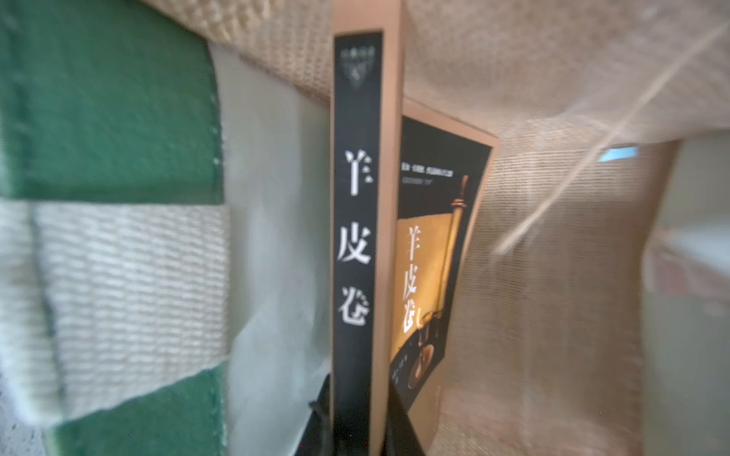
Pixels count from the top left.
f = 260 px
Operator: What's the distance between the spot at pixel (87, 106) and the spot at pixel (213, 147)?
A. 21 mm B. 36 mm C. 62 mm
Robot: A
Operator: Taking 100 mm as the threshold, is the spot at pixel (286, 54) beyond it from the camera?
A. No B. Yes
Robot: A
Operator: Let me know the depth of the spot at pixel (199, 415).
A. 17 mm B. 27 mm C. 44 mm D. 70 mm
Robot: D
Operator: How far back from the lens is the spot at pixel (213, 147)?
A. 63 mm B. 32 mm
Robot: A
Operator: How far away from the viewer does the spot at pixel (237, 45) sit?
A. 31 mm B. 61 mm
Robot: B
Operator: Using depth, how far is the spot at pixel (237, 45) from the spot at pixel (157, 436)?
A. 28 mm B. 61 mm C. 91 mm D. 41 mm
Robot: C
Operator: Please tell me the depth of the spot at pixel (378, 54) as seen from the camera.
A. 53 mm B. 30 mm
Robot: A
